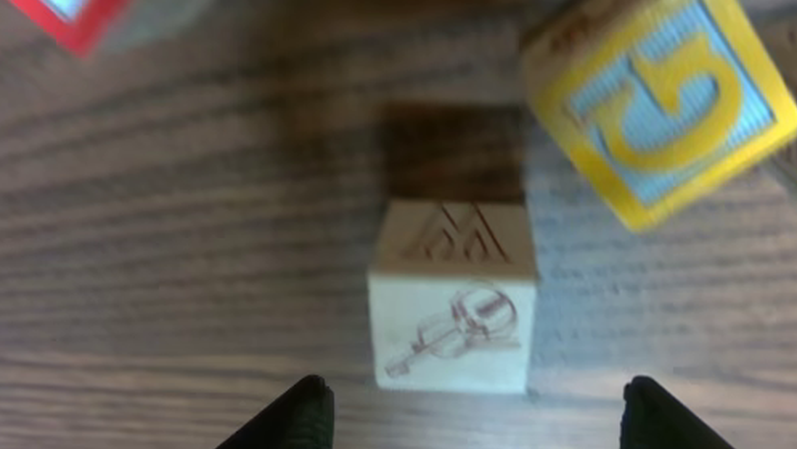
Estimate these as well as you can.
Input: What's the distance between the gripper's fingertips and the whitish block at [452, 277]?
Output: The gap between the jaw tips and the whitish block at [452, 277] is about 24 millimeters.
